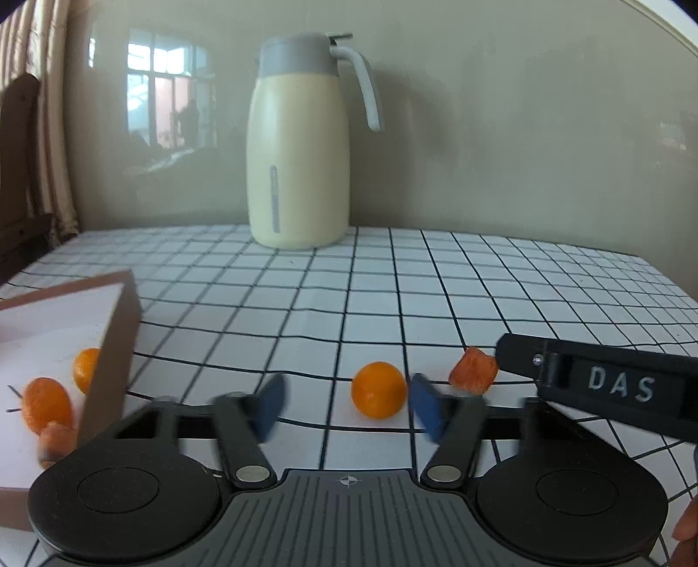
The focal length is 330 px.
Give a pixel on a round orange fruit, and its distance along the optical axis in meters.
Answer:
[378,389], 0.167 meters

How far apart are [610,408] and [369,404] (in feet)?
0.404

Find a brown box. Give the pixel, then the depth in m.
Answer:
(116, 349), 0.174 m

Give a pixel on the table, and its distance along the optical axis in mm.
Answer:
(480, 279), 338 mm

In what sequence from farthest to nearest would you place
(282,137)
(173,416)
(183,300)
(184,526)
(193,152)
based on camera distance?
(193,152) > (282,137) > (183,300) > (173,416) > (184,526)

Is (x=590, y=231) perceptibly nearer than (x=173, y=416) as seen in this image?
No

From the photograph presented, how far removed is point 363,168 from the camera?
46.7cm

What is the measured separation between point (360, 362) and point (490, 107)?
438 mm

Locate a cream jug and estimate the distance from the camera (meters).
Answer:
(299, 144), 0.333 meters

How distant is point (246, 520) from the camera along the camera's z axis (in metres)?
0.047

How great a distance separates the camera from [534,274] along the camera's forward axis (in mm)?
354

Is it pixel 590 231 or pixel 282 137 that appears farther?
pixel 590 231

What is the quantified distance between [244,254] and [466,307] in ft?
0.858

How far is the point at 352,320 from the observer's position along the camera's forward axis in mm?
266

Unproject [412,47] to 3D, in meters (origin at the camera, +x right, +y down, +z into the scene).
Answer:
(0.093, -0.378, 0.369)

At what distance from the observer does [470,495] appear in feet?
0.180

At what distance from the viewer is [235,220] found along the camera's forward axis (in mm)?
520

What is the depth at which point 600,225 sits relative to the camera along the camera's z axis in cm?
46.5

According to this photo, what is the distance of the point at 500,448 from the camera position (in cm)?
15.2

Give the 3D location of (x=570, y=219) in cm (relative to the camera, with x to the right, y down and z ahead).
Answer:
(39.3, -14.7, 46.9)

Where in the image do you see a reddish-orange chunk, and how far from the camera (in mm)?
(474, 370), 182 mm

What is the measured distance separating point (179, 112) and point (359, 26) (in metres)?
0.325

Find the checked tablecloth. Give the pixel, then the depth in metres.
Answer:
(436, 283), 0.326 metres
